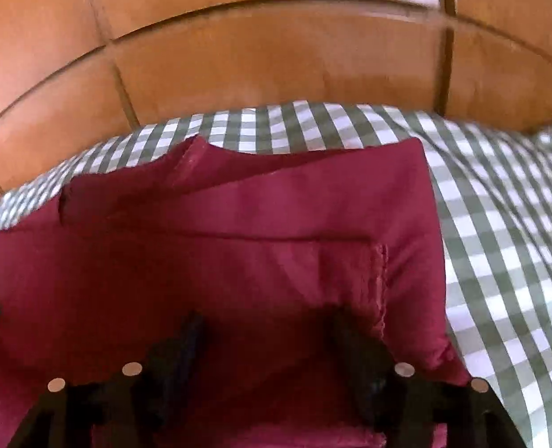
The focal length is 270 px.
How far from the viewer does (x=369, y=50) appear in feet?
0.814

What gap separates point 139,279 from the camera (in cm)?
12.2

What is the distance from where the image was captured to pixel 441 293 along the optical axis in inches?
4.05

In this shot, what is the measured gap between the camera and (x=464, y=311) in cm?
11.4

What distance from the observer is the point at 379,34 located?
0.234 metres

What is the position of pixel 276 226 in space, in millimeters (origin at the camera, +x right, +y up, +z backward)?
(0, -1, -131)

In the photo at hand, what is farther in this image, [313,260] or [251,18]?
[251,18]

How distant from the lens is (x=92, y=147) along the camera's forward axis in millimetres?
292

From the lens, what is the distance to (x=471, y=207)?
0.156 metres

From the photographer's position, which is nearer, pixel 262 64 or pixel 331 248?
pixel 331 248

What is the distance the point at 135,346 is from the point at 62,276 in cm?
8.0

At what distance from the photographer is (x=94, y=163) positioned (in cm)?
25.8

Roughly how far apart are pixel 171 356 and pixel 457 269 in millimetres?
153

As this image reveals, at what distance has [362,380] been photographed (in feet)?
0.229

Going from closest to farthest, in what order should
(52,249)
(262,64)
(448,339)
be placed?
1. (448,339)
2. (52,249)
3. (262,64)

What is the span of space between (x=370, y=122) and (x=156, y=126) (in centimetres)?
23.1

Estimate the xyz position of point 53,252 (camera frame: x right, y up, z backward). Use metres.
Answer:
(-0.154, -0.016, -0.141)

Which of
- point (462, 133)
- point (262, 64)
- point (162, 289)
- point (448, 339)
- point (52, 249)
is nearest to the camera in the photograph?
point (448, 339)

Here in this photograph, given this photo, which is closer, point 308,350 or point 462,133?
point 308,350

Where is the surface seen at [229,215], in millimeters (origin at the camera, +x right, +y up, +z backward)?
(-23, 4, -136)

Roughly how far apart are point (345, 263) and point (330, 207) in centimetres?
3.2

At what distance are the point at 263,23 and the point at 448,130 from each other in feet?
0.703

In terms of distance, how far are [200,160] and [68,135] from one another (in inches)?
11.47
